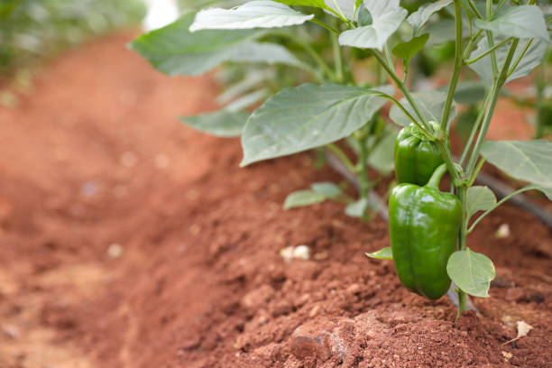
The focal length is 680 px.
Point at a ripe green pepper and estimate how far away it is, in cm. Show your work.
Position in the image: (423, 234)
Opposite edges: (425, 296), (436, 170)
Apparent size = √((436 - 425)² + (296 - 170)²) = 126 px
Actual size ≈ 11.8 cm
Distance from the camera = focal length × actual size / apparent size = 680 × 11.8 / 126 = 63.7 cm
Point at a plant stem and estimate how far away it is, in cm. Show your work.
Position in the image: (492, 106)
Opposite edges: (468, 173), (515, 40)
Apparent size = √((515 - 468)² + (173 - 40)²) = 141 px
Actual size ≈ 13.1 cm
Distance from the camera = focal length × actual size / apparent size = 680 × 13.1 / 141 = 63.2 cm
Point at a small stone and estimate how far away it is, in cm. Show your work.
Position in the image: (321, 339)
Opposite edges: (291, 345), (349, 334)
Apparent size = √((349 - 291)² + (345 - 334)²) = 59 px
Actual size ≈ 6.0 cm
Distance from the camera = focal length × actual size / apparent size = 680 × 6.0 / 59 = 69.2 cm
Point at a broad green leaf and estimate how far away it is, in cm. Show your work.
Position in the image: (308, 119)
Opposite edges: (243, 141), (392, 88)
Apparent size = √((392 - 243)² + (141 - 88)²) = 158 px
Actual size ≈ 14.2 cm
Distance from the camera = focal length × actual size / apparent size = 680 × 14.2 / 158 = 61.1 cm
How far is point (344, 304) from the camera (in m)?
0.750
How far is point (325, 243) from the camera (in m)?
0.900
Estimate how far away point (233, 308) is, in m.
0.839
